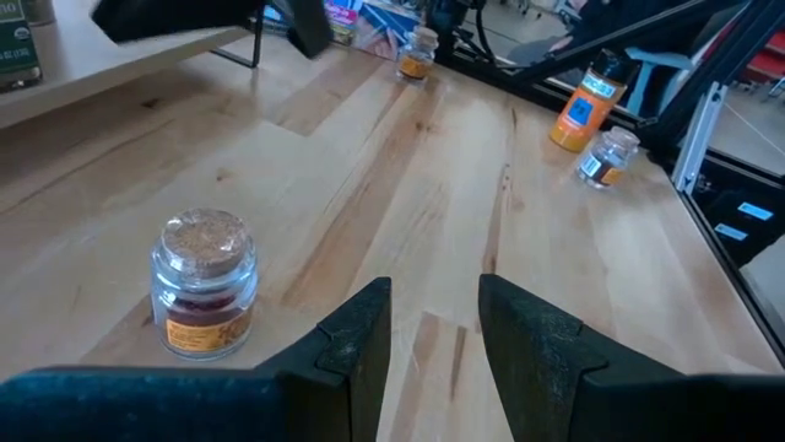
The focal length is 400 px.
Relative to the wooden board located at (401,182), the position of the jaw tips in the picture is lower.
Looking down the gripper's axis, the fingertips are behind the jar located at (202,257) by 3.3 centimetres.
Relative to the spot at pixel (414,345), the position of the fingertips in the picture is higher.
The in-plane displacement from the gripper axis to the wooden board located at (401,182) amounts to 0.6 centimetres left and 2.4 centimetres down.
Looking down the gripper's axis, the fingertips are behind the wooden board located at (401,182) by 22.3 centimetres.
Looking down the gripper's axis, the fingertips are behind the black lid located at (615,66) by 37.2 centimetres.
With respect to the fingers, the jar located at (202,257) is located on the left.
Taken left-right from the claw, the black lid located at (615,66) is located 23.1 centimetres right.
